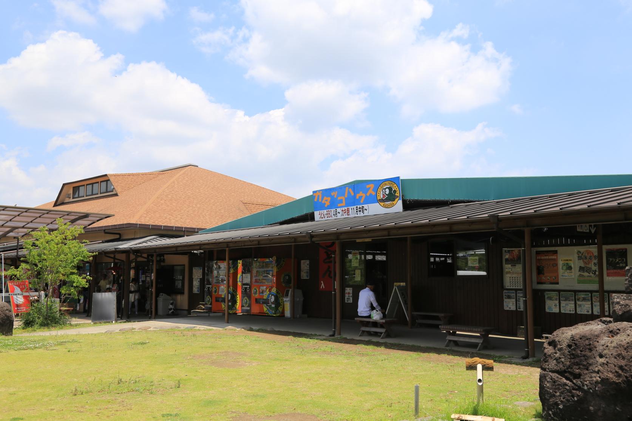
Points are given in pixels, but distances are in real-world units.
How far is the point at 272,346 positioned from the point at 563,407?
303 inches

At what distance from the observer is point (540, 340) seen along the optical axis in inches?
490

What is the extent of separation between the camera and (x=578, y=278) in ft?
39.8

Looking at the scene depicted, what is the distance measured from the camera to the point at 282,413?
613cm

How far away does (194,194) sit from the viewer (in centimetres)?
2928

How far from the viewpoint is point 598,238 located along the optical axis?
10477mm

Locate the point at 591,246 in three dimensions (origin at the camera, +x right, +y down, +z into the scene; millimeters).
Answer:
(6066, 792, 11891)

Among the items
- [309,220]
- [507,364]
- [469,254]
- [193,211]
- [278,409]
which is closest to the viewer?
[278,409]

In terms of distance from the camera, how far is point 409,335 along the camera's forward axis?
533 inches

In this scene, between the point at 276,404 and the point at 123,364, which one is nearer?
the point at 276,404

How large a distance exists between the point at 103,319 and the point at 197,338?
706cm

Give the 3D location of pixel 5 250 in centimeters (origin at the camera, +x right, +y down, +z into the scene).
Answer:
(-1575, 203, 2738)

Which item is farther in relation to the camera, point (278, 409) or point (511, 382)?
point (511, 382)

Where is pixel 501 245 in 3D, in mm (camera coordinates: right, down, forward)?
(4662, 894, 13578)

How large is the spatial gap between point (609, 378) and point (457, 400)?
216cm

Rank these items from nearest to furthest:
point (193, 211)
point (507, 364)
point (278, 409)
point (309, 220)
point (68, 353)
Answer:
point (278, 409) → point (507, 364) → point (68, 353) → point (309, 220) → point (193, 211)

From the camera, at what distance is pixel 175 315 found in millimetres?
21812

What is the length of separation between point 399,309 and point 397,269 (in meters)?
1.18

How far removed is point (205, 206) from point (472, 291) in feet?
56.5

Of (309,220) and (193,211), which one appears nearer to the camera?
(309,220)

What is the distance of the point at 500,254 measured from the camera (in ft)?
44.6

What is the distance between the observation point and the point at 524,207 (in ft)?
34.0

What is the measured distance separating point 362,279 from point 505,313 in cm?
524
